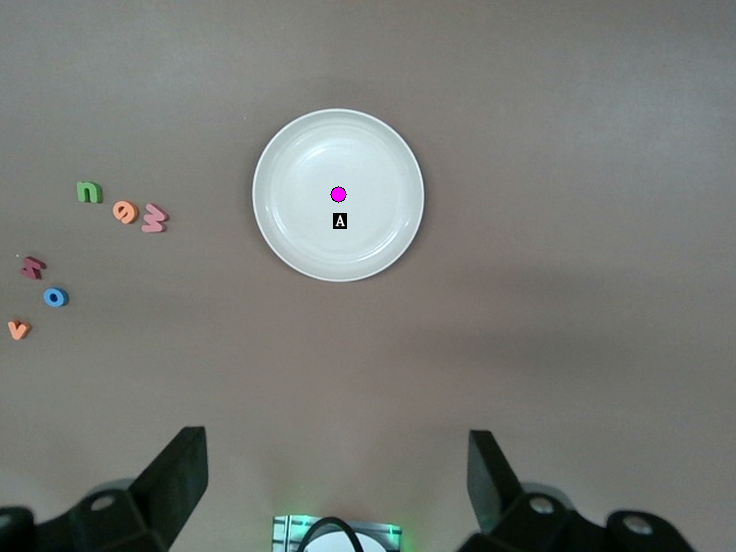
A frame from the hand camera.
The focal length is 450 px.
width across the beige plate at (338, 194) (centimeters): 20
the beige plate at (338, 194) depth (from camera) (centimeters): 53
